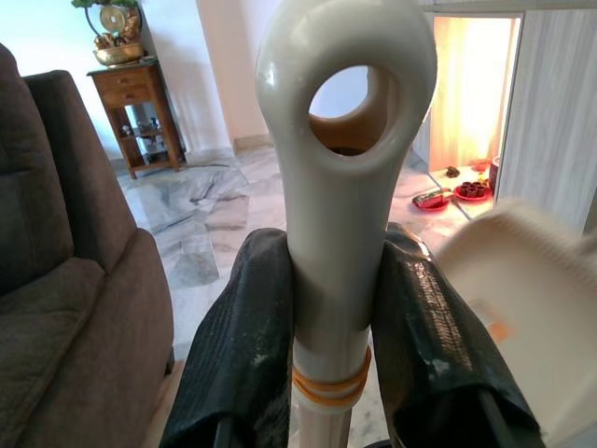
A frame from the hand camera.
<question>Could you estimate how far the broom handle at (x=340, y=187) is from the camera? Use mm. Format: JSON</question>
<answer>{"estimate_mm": 66}</answer>
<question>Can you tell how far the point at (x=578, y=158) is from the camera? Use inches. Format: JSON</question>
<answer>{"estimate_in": 38.0}</answer>
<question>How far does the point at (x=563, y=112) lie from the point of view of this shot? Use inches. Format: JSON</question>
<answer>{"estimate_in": 39.5}</answer>
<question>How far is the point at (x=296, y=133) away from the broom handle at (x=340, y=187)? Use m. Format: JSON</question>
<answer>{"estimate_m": 0.012}</answer>
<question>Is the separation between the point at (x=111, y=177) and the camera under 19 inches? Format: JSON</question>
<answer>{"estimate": false}</answer>
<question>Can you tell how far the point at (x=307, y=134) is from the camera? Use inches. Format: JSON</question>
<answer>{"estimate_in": 2.5}</answer>
